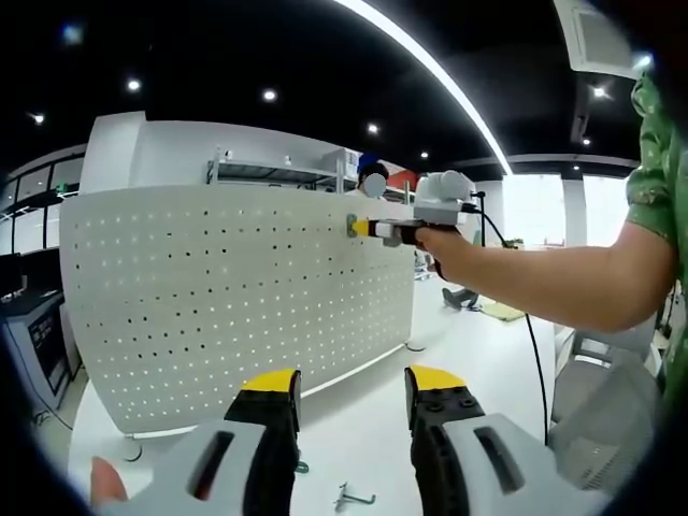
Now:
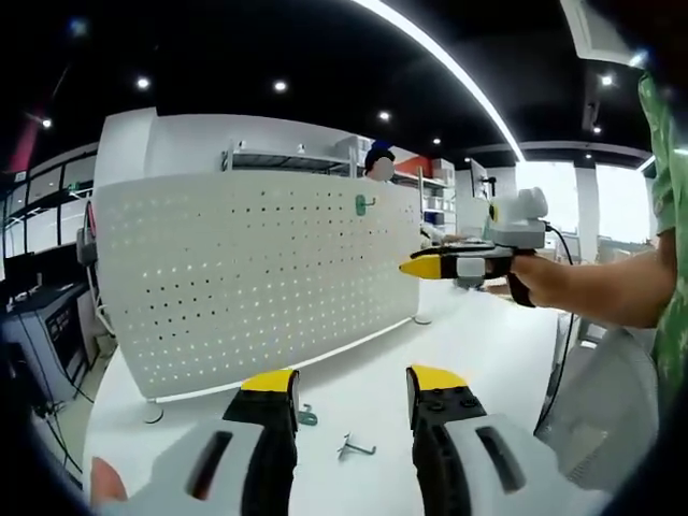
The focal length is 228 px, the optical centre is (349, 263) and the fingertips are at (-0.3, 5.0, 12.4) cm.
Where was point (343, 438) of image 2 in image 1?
[339, 488]
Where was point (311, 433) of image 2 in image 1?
[303, 481]
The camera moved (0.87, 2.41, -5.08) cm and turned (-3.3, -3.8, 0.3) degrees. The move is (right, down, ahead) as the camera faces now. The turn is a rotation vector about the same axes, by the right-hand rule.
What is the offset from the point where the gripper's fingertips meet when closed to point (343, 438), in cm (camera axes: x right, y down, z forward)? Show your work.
Same point in image 1: (339, 488)
Lens distortion: too large to triangulate
Estimated depth ≈ 24.2 cm
Right of the camera ≈ -0.8 cm
Down from the camera ≈ 23.7 cm
Offset = (right, down, depth) - fingertips = (-0.8, 23.7, 24.2) - (-0.3, 5.0, 12.4) = (-0.5, 18.7, 11.8) cm
If I closed now, would that point be between the fingertips? no
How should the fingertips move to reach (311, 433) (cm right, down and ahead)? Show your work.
Same point in image 1: (303, 481)
Lens distortion: too large to triangulate
Estimated depth ≈ 25.0 cm
Right of the camera ≈ -5.3 cm
Down from the camera ≈ 23.8 cm
Offset = (right, down, depth) - fingertips = (-5.3, 23.8, 25.0) - (-0.3, 5.0, 12.4) = (-5.0, 18.8, 12.6) cm
If I closed now, would that point be between the fingertips? no
